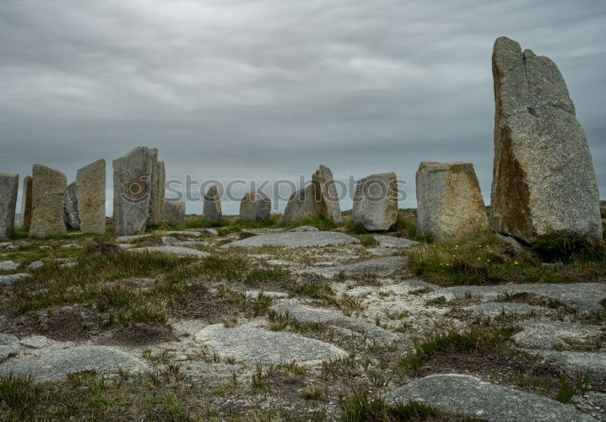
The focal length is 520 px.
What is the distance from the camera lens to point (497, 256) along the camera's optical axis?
1043cm

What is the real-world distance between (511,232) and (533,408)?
25.1 ft

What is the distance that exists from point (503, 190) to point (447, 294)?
147 inches

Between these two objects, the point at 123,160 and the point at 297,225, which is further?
the point at 297,225

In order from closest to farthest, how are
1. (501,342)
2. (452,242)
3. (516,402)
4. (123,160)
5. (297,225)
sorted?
1. (516,402)
2. (501,342)
3. (452,242)
4. (123,160)
5. (297,225)

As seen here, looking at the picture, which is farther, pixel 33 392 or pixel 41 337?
pixel 41 337

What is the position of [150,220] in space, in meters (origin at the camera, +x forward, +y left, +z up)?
(23.39, 7.03, -0.45)

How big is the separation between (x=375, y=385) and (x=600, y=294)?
14.7ft

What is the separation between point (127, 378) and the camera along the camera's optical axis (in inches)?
204

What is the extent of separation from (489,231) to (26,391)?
37.9 ft

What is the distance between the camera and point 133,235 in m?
19.5

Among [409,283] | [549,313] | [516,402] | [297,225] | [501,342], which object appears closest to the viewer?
[516,402]

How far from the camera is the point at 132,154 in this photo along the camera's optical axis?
21362 millimetres

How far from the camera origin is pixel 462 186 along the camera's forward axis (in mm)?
16436

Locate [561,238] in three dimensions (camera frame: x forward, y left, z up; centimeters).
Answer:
(1034, -494, -52)

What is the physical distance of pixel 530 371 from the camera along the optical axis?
5.11 meters

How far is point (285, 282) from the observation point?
9720 millimetres

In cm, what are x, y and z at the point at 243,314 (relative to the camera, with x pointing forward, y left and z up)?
(776, 90, -155)

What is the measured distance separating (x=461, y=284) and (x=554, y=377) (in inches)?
179

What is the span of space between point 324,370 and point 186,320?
9.28ft

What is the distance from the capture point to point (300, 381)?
5118 millimetres

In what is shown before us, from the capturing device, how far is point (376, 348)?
624 cm

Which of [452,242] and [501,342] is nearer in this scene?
[501,342]
